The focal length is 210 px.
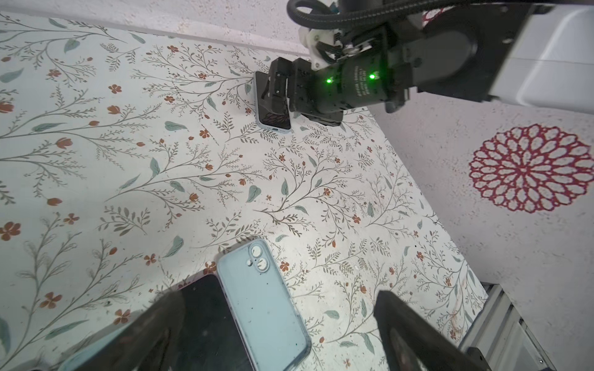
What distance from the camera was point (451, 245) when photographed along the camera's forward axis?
1.614 feet

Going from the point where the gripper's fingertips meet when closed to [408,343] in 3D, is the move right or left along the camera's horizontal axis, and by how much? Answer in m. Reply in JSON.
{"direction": "right", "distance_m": 0.047}

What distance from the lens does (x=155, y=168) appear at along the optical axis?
11.50 inches

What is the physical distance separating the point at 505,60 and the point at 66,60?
512mm

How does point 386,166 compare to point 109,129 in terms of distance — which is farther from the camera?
point 386,166

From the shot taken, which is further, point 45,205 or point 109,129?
point 109,129

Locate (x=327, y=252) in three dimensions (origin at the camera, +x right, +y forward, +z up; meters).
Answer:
(0.080, 0.346, -0.107)

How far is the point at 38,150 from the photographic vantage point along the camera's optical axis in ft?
0.81

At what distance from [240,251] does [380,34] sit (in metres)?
0.28

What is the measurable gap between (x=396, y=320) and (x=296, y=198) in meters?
0.29

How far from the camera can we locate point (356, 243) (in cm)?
37.8

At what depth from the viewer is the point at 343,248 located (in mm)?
362

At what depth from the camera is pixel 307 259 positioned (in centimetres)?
32.6

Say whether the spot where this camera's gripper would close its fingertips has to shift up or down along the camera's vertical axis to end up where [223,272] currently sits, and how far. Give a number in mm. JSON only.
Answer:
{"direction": "down", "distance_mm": 57}

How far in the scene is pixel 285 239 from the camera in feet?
1.06

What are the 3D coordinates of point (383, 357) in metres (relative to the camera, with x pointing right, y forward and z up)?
(0.154, 0.306, -0.239)

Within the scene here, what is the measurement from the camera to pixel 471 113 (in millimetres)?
489

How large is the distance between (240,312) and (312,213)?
18.2cm

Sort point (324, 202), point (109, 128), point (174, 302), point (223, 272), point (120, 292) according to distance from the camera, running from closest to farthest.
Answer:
point (174, 302)
point (120, 292)
point (223, 272)
point (109, 128)
point (324, 202)

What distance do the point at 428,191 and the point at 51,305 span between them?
0.76 metres

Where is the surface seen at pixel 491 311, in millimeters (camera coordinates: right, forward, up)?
(458, 447, -256)

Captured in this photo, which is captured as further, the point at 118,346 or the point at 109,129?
the point at 109,129

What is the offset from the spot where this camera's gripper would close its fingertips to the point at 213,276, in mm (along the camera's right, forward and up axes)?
(-79, 161, -56)

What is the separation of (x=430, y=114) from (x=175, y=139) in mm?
625

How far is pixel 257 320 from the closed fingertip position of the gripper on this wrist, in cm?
20.3

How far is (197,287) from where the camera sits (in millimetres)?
246

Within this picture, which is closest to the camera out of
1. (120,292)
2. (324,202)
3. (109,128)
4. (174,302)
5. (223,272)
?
(174,302)
